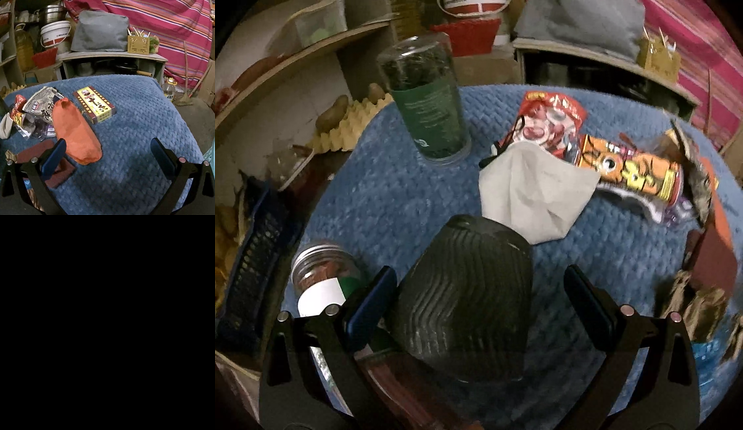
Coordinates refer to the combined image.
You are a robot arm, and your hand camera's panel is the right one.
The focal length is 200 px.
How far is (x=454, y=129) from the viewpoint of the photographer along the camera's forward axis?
175 mm

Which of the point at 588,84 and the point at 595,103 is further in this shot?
the point at 588,84

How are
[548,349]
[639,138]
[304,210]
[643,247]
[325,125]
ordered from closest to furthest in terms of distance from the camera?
[548,349] → [643,247] → [639,138] → [304,210] → [325,125]

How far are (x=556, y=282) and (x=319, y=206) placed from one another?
261 millimetres

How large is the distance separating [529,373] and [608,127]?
283 mm

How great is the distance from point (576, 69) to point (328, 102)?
91.3 centimetres

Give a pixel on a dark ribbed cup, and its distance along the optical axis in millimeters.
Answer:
[469,298], 81 millimeters

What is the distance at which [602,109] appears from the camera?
0.24 meters

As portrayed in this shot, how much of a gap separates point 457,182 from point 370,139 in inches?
6.95

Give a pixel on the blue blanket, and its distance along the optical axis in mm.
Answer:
[386,205], 178 mm

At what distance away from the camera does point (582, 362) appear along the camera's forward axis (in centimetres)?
9.0

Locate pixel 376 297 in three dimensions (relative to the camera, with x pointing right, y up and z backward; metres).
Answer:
(-0.047, -0.039, -0.079)

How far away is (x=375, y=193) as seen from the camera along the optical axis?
0.19 metres

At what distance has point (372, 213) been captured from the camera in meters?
0.17

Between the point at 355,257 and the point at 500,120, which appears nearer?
the point at 355,257

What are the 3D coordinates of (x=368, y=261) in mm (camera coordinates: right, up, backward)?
(-91, -40, -146)

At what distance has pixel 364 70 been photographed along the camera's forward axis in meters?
0.48

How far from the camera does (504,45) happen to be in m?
0.57

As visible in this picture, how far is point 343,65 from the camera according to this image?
46.4 cm
